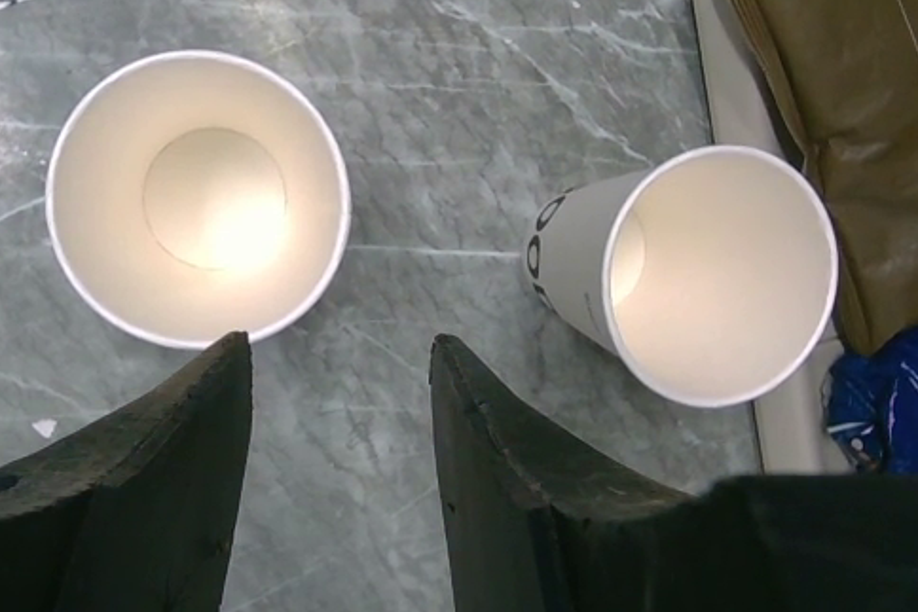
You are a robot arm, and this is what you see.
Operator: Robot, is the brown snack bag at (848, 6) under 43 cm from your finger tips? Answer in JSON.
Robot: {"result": true}
